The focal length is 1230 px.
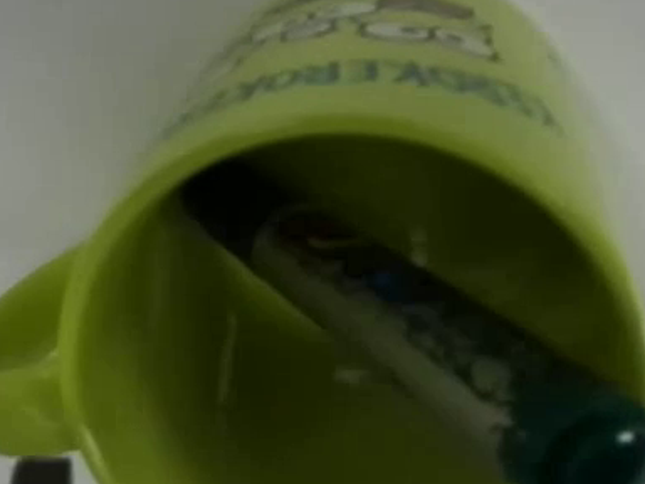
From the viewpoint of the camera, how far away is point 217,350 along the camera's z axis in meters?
0.247

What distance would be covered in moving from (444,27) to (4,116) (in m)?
0.106

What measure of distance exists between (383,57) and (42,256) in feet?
0.404

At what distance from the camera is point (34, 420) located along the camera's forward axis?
0.658ft

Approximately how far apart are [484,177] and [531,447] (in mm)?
96

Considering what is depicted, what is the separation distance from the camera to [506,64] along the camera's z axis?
0.199 m

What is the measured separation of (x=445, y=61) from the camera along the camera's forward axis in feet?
0.616

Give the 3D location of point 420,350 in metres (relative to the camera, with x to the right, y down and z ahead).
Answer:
(0.014, 0.016, 0.185)

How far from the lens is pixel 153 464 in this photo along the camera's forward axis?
0.201 m

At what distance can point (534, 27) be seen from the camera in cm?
24.8

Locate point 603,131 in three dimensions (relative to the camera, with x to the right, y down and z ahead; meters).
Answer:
(0.054, -0.021, 0.256)

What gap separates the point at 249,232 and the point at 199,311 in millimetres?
26

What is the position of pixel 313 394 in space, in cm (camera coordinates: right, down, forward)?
(-0.2, 3.0, 24.1)

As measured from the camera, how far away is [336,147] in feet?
0.838

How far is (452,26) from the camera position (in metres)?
0.209

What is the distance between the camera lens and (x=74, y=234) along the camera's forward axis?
277 millimetres
